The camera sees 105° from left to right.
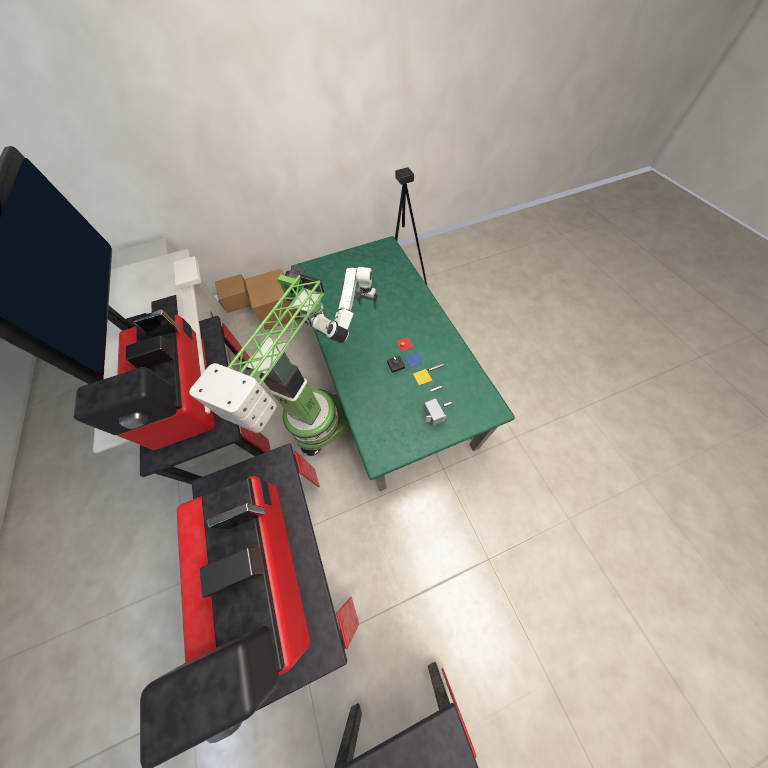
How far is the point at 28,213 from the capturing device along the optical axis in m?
1.57

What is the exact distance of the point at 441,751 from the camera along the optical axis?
1.23 metres

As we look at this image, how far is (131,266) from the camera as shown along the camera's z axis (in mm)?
2583

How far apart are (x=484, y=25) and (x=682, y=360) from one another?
346.9 centimetres

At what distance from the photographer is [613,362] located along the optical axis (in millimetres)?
2893

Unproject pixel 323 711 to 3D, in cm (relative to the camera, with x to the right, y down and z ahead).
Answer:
(-36.9, 199.6, 180.1)

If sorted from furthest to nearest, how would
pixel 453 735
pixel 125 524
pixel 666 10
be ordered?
pixel 666 10
pixel 125 524
pixel 453 735

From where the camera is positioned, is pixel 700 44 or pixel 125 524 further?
pixel 700 44

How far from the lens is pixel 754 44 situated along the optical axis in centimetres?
326.8

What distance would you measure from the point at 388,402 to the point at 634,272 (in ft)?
11.71

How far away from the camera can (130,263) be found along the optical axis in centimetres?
263.3

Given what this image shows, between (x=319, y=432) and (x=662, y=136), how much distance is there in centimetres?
613.0

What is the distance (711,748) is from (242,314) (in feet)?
15.74

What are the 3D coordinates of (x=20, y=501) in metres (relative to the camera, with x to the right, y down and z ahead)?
(-3.027, 0.978, 2.461)

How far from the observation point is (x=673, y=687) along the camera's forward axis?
179.6 centimetres

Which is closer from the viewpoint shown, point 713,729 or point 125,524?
point 713,729

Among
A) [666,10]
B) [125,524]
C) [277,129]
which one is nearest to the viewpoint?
[125,524]

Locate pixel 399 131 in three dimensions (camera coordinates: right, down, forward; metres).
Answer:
(0.150, -2.439, 2.854)

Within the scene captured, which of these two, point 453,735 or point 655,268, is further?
point 655,268

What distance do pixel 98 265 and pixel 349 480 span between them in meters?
2.32

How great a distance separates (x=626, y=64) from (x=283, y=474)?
526.4 cm

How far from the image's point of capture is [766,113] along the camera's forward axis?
3353 millimetres

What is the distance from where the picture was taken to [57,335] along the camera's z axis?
4.813 ft
